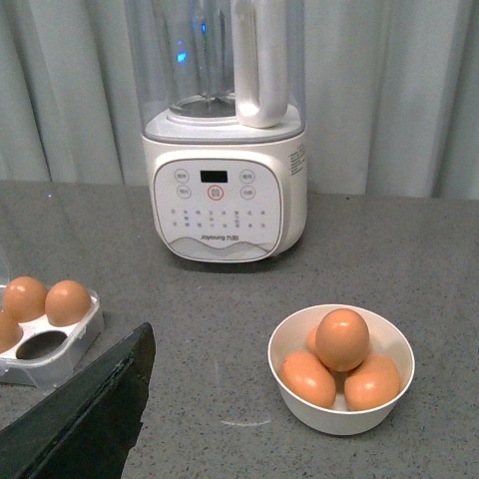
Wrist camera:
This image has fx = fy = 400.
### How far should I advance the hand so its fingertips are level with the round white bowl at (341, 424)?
11.1 cm.

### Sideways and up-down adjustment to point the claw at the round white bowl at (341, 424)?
Right: 4.0 cm, down: 19.2 cm.

